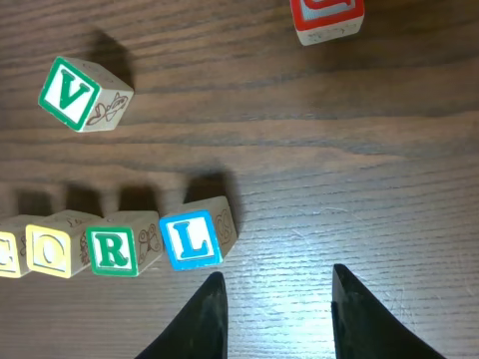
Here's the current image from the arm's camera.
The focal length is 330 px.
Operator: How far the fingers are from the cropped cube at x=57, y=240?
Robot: Looks like 6.1 inches.
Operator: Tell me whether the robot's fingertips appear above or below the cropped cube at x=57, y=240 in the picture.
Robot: The robot's fingertips appear below the cropped cube at x=57, y=240 in the picture.
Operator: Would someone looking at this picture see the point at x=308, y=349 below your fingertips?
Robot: Yes.
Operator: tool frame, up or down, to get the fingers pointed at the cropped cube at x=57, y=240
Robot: You'd move down.
